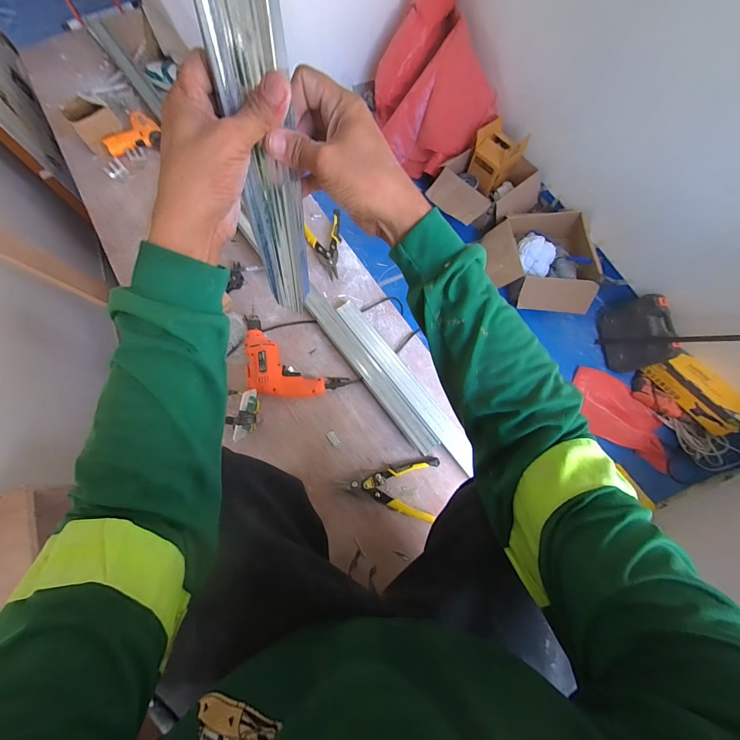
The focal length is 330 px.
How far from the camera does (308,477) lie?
742 millimetres

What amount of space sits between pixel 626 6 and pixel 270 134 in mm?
1932

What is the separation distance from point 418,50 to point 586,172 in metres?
1.060

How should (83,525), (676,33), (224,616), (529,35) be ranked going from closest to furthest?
(83,525) → (224,616) → (676,33) → (529,35)

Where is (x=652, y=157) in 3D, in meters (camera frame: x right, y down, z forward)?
(1.181, -0.887, 1.382)

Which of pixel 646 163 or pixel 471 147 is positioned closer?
pixel 646 163

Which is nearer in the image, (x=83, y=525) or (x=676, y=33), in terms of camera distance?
(x=83, y=525)

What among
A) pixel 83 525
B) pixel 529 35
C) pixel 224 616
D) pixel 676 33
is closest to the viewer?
pixel 83 525

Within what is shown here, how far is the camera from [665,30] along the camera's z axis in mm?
1220

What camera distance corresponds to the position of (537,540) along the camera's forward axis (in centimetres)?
25.7

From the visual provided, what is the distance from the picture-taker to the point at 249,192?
33.0 centimetres

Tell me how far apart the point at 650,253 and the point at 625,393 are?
647 millimetres

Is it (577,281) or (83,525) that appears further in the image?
(577,281)

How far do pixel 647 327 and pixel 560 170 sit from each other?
3.078ft

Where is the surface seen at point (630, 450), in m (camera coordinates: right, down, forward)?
(1.096, 0.341, 1.393)

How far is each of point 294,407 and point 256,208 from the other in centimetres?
52.6

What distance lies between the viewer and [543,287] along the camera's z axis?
159.2 centimetres

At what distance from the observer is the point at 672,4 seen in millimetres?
1184

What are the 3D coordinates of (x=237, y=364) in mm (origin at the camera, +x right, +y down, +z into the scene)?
(-330, -14, 823)

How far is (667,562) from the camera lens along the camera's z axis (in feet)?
0.650

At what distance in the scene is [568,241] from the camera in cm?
161.8

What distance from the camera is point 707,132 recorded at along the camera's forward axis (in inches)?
46.99

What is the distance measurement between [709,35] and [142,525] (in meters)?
2.034
